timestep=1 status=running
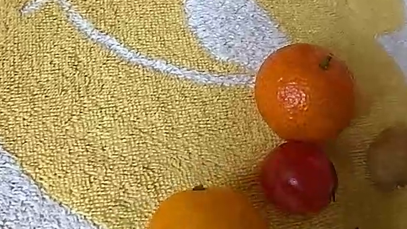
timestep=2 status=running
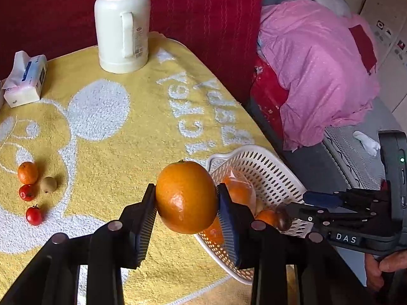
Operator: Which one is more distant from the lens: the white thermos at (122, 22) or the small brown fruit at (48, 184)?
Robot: the white thermos
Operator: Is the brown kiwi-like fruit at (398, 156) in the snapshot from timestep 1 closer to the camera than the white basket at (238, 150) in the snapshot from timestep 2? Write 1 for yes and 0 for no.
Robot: 1
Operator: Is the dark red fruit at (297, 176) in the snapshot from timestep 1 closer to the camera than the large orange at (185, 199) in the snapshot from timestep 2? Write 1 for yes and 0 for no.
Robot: 0
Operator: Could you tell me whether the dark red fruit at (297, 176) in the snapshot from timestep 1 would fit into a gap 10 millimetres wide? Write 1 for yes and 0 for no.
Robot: 0
